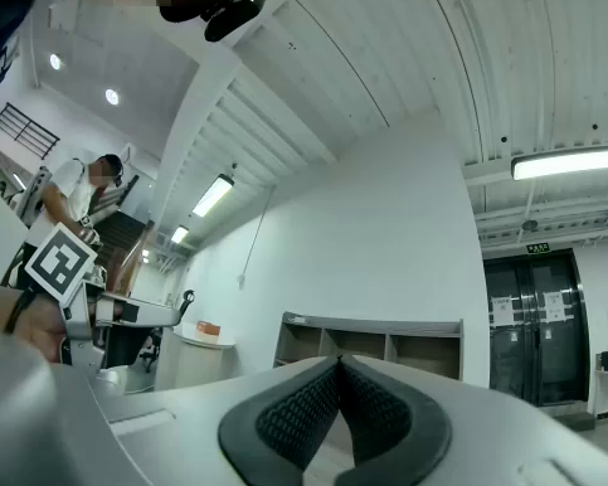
Q: Identify whichever of pixel column 276, row 184 and pixel column 257, row 139 lies farther from the camera.
A: Pixel column 276, row 184.
Q: Estimate the camera's range to pixel column 437, row 241. [metres]
A: 0.70 m.
Q: need distance pixel column 437, row 241 to pixel column 257, row 139
[metres]
A: 1.94 m.
Q: How much more distant than pixel column 322, row 304 is pixel column 514, row 254? [metres]
A: 0.91 m.
Q: Along the viewing direction, how far away is pixel column 233, row 247? [metres]
A: 2.47 m.
Q: How far is pixel column 203, row 236 from me, looking through this camera? [metres]
A: 4.20 m.
Q: Compute the norm of the vector from pixel column 233, row 247 to pixel column 276, row 184. [metres]
A: 0.98 m.
